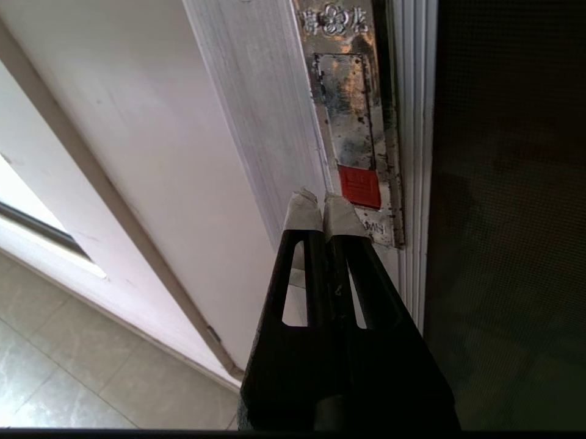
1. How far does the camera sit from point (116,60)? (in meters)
0.501 meters.
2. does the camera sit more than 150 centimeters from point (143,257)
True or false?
False.
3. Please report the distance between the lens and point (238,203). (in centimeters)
Estimated at 59.3 centimeters.
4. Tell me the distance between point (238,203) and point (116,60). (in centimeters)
About 25.0 centimeters apart.
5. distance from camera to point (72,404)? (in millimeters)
1642 millimeters.
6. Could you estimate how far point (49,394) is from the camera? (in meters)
1.700 meters.
